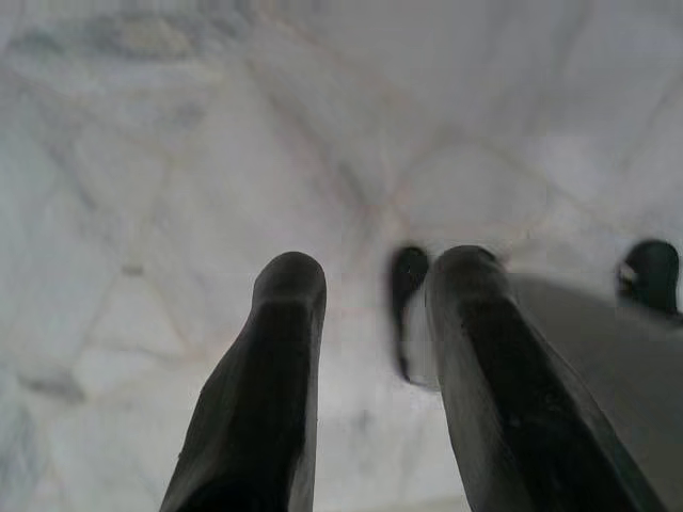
real distance the spot at (98, 174) to the spot at (191, 81): 8 inches
the spot at (98, 174) depth value: 25 inches
camera range to the spot at (191, 81): 24 inches
